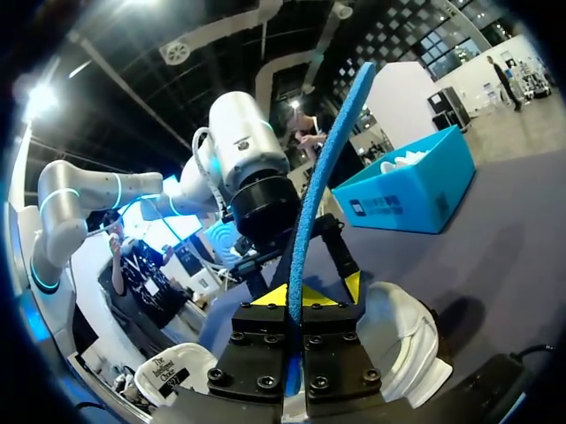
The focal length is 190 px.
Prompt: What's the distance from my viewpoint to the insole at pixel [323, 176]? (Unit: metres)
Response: 0.082 m

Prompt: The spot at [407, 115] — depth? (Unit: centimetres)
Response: 415.9 cm

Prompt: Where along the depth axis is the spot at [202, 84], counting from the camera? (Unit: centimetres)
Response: 369.6 cm

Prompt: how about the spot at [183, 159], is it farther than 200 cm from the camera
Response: yep

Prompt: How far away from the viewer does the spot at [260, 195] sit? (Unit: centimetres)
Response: 18.0 cm

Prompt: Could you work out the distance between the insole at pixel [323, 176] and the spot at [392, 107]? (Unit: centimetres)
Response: 617.1 cm

